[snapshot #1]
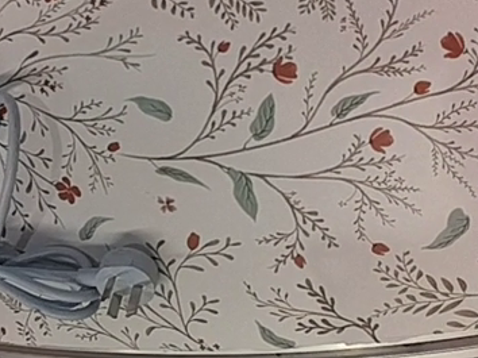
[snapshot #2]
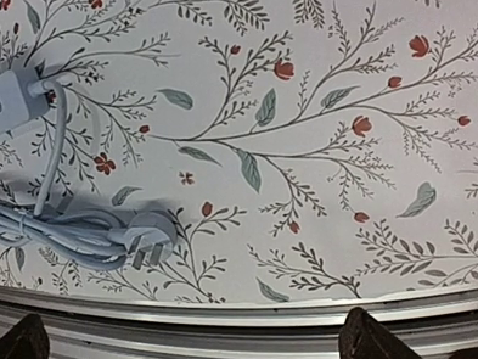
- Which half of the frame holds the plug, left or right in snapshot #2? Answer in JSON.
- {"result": "left"}
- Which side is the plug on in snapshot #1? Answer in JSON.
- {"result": "left"}
